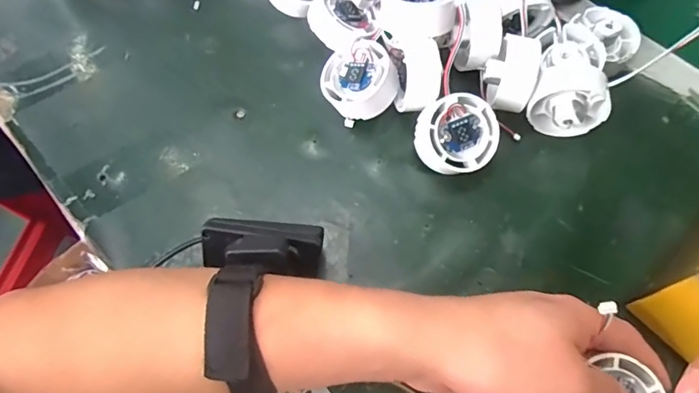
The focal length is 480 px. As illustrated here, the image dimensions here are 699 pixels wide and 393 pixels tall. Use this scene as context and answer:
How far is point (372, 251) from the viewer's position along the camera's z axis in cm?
31.4

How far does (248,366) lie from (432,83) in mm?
226

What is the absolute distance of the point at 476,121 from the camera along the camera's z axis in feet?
1.10

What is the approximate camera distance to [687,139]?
0.36 meters

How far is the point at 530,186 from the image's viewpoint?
0.34m

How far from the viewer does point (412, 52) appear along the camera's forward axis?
34.1 centimetres

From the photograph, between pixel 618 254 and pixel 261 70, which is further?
pixel 261 70

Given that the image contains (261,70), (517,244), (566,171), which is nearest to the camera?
(517,244)

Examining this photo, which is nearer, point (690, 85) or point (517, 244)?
point (517, 244)

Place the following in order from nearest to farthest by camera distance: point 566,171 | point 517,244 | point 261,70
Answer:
1. point 517,244
2. point 566,171
3. point 261,70

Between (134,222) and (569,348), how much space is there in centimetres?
27.0

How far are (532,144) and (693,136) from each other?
0.399 ft

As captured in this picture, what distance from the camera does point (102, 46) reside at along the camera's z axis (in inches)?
15.54

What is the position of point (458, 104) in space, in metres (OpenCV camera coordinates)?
(0.076, -0.064, 0.331)

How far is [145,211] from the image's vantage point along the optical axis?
326 millimetres

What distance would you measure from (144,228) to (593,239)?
0.30 m

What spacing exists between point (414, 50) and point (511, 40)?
7.2 centimetres

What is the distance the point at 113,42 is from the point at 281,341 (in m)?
0.31

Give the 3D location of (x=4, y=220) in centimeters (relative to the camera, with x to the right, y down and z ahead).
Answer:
(-75.1, 5.2, 103.7)

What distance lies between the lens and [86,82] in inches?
14.86

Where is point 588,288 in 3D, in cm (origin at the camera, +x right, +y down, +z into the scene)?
(15.5, 6.0, 30.9)

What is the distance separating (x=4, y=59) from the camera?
393mm

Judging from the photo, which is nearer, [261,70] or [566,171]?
[566,171]
